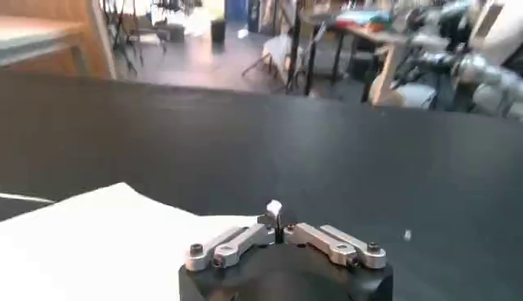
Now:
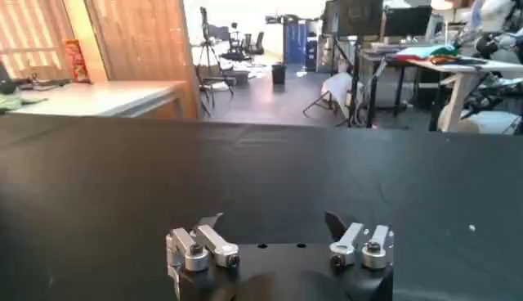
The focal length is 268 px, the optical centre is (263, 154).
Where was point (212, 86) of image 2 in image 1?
[141, 39]
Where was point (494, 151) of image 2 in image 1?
[428, 129]
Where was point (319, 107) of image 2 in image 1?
[258, 71]
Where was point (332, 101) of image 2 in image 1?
[272, 64]
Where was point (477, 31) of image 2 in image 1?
[409, 4]
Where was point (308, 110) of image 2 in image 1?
[247, 73]
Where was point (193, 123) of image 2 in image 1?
[71, 79]
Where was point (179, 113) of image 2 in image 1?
[81, 66]
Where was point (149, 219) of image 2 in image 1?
out of view
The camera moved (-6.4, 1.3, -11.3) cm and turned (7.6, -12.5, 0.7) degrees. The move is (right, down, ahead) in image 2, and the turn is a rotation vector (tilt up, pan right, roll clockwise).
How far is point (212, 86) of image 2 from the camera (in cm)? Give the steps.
Match in image 1: (141, 39)
Lens distortion: small
With the camera's turn undone = (141, 39) rotated by (-7.6, 12.5, -0.7) degrees = (209, 86)
Parallax in x = 209 - 212 = -3 px, too small to triangulate
Depth ≈ 500.0 cm
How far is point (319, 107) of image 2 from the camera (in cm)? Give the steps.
Match in image 1: (258, 71)
Lens distortion: small
With the camera's turn undone = (258, 71) rotated by (-7.6, 12.5, -0.7) degrees = (316, 107)
Parallax in x = 316 - 319 = -3 px, too small to triangulate
Depth ≈ 381.5 cm
